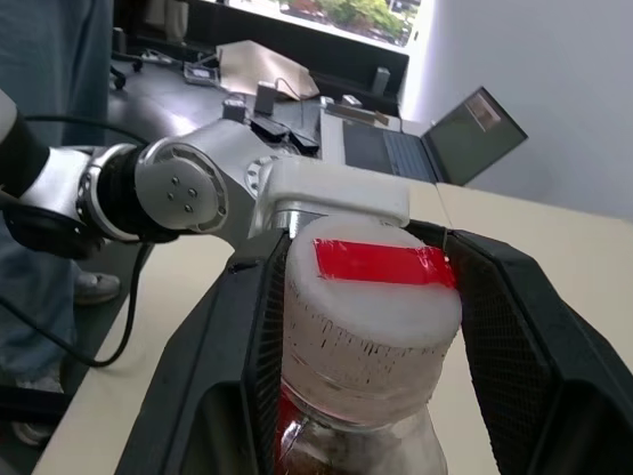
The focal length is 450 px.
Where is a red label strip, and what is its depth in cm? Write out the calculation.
Location: (345, 260)
Opposite edges: (317, 258), (450, 268)
Size in pixels = sqrt((450 - 317)**2 + (268 - 258)**2) = 133 px
Real size ~ 2.8 cm
Distance from the camera = focal length * real size / size in pixels = 450 * 2.8 / 133 = 9.5 cm
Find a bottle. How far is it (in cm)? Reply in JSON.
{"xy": [372, 320], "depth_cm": 8.2}
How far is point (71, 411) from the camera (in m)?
0.322
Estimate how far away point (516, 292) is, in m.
0.071
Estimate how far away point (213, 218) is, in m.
0.261
